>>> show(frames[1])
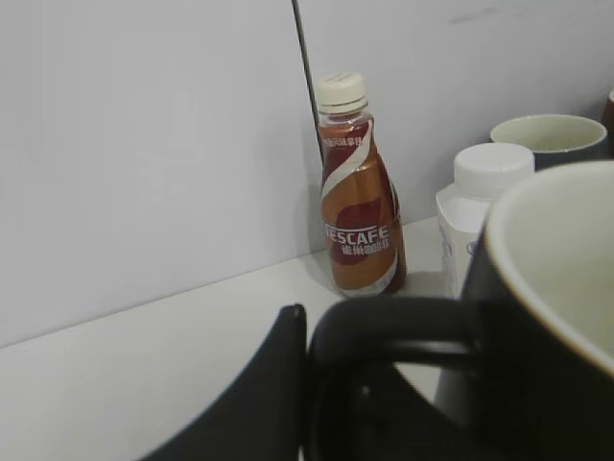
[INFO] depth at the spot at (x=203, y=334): 35.2cm
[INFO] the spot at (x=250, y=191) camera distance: 38.2cm
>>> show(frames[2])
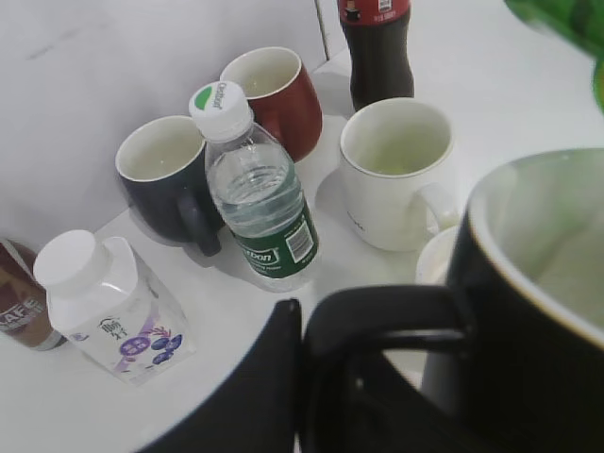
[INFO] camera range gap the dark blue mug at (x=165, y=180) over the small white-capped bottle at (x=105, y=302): 7.7cm
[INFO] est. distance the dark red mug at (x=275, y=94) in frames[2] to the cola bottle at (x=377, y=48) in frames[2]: 9.7cm
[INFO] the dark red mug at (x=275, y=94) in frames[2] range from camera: 39.9cm
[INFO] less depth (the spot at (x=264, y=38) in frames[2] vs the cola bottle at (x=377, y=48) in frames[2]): the cola bottle at (x=377, y=48) in frames[2]
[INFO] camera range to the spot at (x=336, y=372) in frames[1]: 8.6cm
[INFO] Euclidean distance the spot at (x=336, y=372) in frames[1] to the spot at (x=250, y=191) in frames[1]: 30.4cm
